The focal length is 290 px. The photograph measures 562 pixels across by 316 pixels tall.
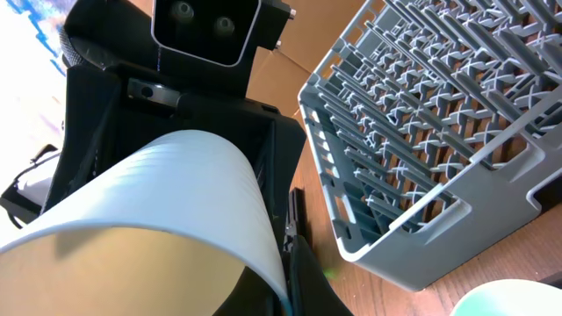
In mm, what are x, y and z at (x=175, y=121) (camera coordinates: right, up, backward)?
(-52, 18, -142)

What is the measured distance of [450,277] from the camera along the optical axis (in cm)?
30.3

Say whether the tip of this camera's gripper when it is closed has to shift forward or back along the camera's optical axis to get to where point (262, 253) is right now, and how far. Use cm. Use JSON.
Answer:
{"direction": "back", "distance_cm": 2.1}

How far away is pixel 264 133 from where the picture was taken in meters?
0.153

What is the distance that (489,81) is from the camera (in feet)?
1.150

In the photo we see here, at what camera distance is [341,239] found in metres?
0.331

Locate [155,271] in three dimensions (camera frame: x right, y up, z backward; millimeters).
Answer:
(-52, -49, -121)

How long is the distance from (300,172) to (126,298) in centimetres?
61.2

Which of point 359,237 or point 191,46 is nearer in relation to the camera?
point 191,46

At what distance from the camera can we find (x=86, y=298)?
0.104 m

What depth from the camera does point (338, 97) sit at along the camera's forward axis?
25.04 inches

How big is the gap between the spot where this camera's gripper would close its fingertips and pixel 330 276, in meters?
0.404

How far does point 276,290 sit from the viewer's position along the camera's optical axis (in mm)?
67

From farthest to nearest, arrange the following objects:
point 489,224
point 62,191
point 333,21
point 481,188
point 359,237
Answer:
1. point 333,21
2. point 359,237
3. point 489,224
4. point 481,188
5. point 62,191

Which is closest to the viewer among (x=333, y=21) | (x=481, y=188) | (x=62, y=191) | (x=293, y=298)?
(x=293, y=298)

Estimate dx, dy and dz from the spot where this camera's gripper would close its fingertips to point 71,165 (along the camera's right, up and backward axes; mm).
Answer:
(-80, 31, -15)

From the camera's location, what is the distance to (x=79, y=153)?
0.369ft

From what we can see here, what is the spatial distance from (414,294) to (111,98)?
0.360 metres

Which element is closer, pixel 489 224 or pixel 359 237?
pixel 489 224

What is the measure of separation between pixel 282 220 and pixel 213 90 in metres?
0.076

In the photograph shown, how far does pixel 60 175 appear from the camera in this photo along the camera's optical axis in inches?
4.17

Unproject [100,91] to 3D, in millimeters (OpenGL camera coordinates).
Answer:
(-76, 28, -121)

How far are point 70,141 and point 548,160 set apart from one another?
12.89 inches

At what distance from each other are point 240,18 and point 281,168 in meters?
0.070

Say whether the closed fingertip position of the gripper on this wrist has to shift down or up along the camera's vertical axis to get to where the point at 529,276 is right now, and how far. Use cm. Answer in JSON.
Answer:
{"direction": "down", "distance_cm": 7.0}

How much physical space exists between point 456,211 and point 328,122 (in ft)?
1.200

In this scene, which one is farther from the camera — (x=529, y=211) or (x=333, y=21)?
(x=333, y=21)
